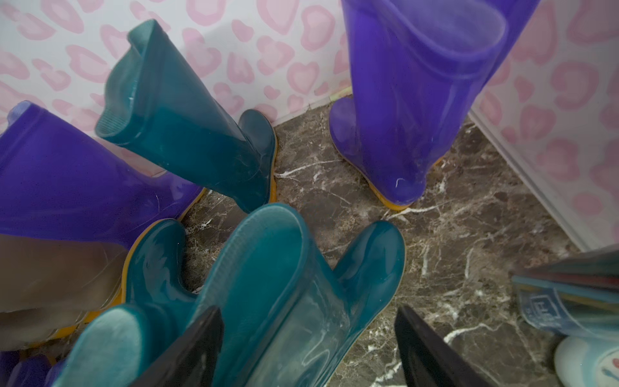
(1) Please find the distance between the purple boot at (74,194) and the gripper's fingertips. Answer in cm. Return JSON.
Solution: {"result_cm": 39.5}
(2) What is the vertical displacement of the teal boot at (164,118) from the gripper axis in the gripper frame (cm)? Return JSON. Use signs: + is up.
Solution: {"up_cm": 5.5}
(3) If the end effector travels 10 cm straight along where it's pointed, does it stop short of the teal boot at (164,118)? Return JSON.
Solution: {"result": true}
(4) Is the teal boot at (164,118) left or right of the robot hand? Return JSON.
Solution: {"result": "left"}
